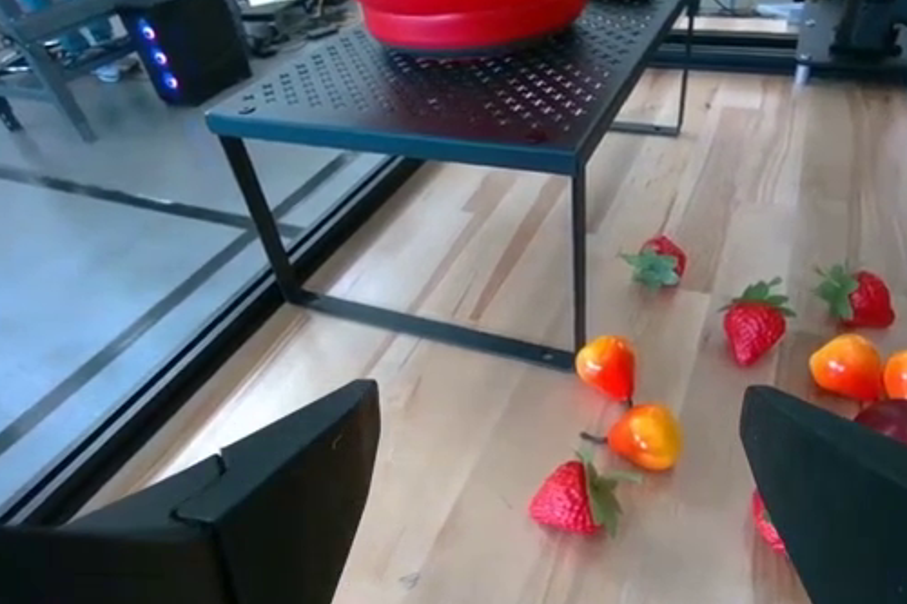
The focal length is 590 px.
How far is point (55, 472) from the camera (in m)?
0.302
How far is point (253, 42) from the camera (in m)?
3.416
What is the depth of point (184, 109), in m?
2.985
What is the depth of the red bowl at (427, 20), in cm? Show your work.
Real size ~ 12.4 cm
Edge pixels: (365, 20), (574, 20)
Size in the image = 574 - 365 = 209 px
Depth = focal length * real size / size in the image = 590 * 12.4 / 209 = 35.0 cm
